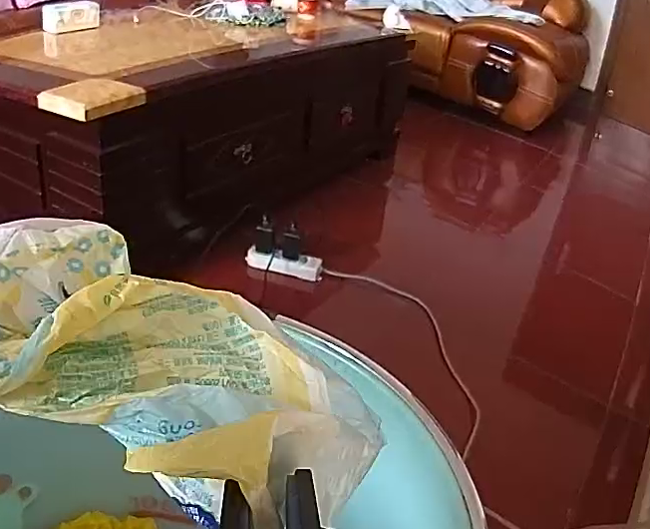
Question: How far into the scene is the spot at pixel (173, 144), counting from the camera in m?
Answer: around 1.162 meters

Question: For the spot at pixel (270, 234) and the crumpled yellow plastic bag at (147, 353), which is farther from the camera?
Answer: the spot at pixel (270, 234)

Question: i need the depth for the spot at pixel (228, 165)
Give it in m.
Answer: around 1.344 meters

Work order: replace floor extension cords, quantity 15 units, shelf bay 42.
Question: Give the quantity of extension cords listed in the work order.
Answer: 15 units

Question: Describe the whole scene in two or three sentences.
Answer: This is an indoor room with a glossy dark red tiled floor, a large dark wooden table with drawers and part of a brown leather seat. In the foreground, crumpled plastic bags lie on a rounded pale blue-green surface. A white power strip with its cord rests on the floor.

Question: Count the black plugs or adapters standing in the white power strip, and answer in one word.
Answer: Two

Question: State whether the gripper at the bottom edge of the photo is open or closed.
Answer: The gripper is open, with a gap between its two dark fingers.

